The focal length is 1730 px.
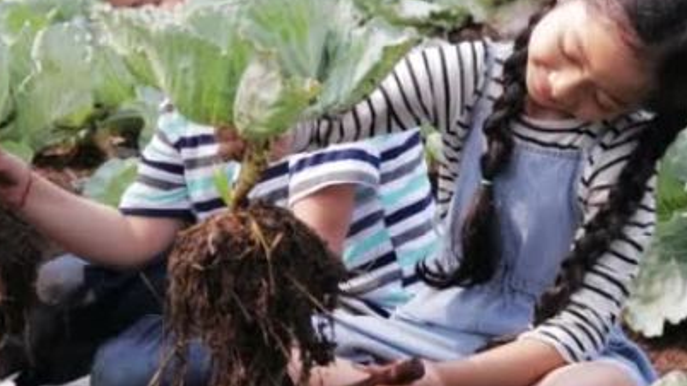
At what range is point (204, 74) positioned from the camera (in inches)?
90.6

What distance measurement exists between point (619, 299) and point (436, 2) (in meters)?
3.75

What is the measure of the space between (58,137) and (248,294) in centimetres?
191

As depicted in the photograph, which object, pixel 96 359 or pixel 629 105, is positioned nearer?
pixel 629 105

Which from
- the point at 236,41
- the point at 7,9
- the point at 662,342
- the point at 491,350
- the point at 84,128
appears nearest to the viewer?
the point at 236,41

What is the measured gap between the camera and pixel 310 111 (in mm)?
2376

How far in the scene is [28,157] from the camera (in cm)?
325

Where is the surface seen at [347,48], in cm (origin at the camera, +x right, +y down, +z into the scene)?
(1, -20, 237)

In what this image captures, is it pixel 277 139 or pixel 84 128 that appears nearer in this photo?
pixel 277 139

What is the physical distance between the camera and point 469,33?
21.0ft

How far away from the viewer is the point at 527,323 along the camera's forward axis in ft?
9.88

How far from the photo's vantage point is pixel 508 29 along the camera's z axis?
6088 millimetres

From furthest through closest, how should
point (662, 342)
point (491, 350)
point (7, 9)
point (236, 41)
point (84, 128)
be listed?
point (7, 9) → point (84, 128) → point (662, 342) → point (491, 350) → point (236, 41)

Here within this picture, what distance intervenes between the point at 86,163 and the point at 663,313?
182 cm

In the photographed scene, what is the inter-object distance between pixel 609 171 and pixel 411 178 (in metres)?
0.45

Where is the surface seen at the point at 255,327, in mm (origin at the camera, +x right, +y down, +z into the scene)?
(-124, 189, 2439)

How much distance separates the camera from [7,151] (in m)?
2.96

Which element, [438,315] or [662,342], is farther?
[662,342]

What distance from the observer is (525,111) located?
284 centimetres

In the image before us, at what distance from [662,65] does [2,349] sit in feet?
4.24

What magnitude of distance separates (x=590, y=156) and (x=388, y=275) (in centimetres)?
53

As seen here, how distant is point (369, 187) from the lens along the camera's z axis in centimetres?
301

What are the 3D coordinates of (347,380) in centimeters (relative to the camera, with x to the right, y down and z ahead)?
(1, 32, 295)
